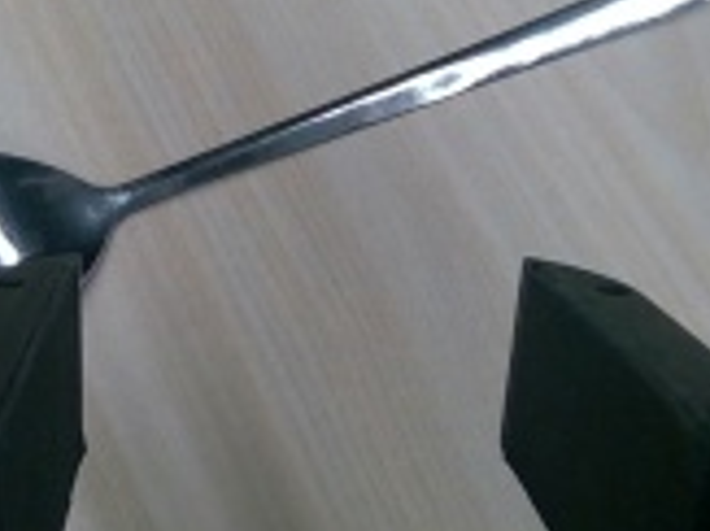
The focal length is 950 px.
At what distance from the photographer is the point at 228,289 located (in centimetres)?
17.6

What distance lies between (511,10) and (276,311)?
79 millimetres

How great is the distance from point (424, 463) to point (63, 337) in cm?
10.1

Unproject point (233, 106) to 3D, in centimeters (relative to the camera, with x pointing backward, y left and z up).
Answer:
(-18.2, 2.4, 3.1)

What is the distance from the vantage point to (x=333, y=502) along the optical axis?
0.175 meters

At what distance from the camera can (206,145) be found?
18.0cm

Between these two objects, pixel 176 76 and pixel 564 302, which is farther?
pixel 176 76

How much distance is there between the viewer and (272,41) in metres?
0.186

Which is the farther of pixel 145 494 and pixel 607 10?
pixel 607 10

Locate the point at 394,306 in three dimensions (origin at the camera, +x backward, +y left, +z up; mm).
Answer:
(-184, -7, -8)

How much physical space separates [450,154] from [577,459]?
0.105 meters

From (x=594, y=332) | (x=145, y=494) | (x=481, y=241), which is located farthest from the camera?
(x=481, y=241)

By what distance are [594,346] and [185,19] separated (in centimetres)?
12.0

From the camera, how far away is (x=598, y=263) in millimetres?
195

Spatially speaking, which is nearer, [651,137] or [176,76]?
[176,76]

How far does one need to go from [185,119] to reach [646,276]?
0.096 metres

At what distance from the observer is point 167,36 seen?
0.594 ft

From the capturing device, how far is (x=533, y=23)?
20.1cm

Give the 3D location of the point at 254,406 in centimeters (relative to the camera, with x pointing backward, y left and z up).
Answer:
(-17.4, 1.9, -2.6)

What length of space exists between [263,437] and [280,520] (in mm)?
15

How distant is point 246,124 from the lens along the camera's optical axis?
0.182m

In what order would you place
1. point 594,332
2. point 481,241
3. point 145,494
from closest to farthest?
point 594,332 → point 145,494 → point 481,241

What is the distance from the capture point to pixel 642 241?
0.198m
